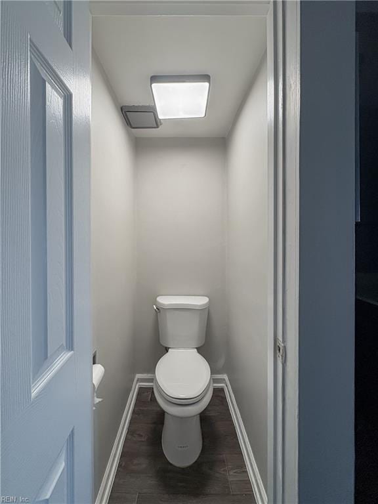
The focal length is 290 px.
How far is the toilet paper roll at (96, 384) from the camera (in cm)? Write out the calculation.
Edges: (95, 363), (94, 408)
True size ~ 17.7 cm
Size in pixels = sqrt((95 - 94)**2 + (408 - 363)**2) = 45 px
Depth = focal length * true size / size in pixels = 290 * 17.7 / 45 = 114.1 cm
